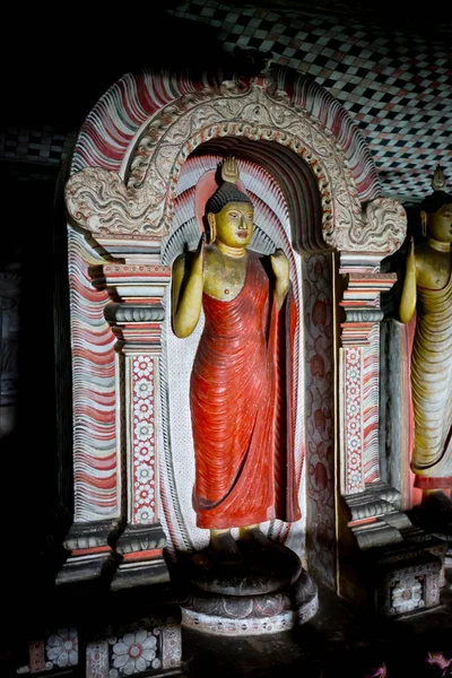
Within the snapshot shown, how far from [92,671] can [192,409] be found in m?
1.42

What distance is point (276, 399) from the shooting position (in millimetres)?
3605

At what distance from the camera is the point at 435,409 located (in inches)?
170

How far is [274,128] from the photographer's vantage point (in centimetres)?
333

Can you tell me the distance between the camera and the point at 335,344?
361cm

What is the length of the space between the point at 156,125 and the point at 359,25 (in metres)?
1.44

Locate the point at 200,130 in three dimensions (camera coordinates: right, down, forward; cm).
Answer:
(-13, -109, 315)

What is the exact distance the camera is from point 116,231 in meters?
2.93

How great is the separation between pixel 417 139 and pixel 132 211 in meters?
3.19

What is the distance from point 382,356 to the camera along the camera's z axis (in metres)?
4.49

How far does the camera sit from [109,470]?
10.3 ft

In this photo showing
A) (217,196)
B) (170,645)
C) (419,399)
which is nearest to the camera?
(170,645)

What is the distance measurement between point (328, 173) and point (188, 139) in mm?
855

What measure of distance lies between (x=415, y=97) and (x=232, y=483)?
10.4ft

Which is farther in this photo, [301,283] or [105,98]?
[301,283]

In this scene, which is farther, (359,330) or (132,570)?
(359,330)

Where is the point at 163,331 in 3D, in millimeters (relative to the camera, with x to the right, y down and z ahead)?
(-357, -42, 3422)

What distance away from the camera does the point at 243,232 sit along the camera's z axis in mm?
3414

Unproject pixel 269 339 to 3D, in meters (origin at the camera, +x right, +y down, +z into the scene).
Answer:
(0.26, 0.00, 3.55)

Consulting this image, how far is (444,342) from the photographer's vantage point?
14.0ft

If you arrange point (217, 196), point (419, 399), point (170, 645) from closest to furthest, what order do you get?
point (170, 645) < point (217, 196) < point (419, 399)

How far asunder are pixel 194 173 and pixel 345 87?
1545 millimetres

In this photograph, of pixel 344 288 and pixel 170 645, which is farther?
pixel 344 288
